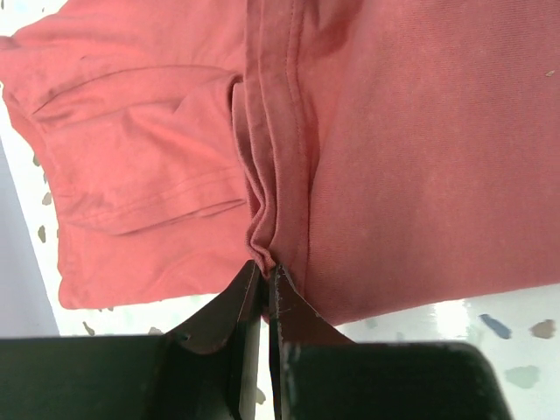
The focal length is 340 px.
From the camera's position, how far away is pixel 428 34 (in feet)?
0.476

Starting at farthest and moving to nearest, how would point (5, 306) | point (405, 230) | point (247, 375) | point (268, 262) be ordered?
1. point (5, 306)
2. point (405, 230)
3. point (268, 262)
4. point (247, 375)

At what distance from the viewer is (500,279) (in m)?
0.153

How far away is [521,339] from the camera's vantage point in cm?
16.8

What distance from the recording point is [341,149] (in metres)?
0.162

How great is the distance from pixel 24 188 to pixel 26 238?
0.186 ft

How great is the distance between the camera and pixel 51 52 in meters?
0.288

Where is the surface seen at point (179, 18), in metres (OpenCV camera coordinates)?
(-0.072, -0.132, 0.230)

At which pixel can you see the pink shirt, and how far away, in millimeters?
(420, 157), 158 millimeters

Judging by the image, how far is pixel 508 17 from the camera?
13.5 centimetres

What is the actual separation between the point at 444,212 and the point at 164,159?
0.601 ft

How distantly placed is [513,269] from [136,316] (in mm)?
286

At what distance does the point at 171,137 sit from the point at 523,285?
21.7 cm

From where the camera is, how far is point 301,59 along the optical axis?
168 millimetres

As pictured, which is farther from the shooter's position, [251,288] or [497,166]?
[497,166]

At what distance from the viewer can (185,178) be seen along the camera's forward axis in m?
0.233

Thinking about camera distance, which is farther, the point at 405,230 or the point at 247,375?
the point at 405,230

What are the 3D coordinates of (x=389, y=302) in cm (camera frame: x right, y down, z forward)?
(5.3, 4.5, 17.3)
